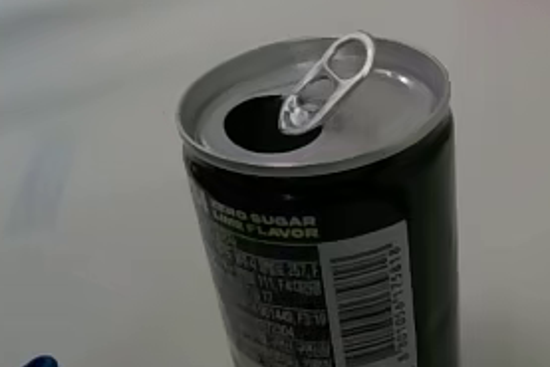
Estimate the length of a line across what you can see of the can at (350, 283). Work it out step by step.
Actual size ≈ 4.7 cm
Endpoints: (219, 298), (456, 271)
Apparent size = √((456 − 219)² + (298 − 271)²) = 239 px
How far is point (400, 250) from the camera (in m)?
0.14
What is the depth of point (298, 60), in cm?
16.4
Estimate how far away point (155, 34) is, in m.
0.46
